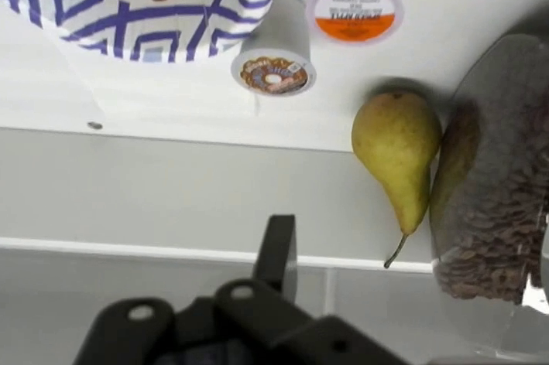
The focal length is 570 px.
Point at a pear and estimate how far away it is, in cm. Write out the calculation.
Position in the image: (396, 131)
Edges: (384, 93), (420, 224)
Size in pixels = √((420 − 384)² + (224 − 93)²) = 136 px
Real size ≈ 10.4 cm
Depth = focal length × real size ÷ size in pixels = 570 × 10.4 ÷ 136 = 43.6 cm
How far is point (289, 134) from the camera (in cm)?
49.0
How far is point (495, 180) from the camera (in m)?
0.33
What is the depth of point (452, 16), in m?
0.35
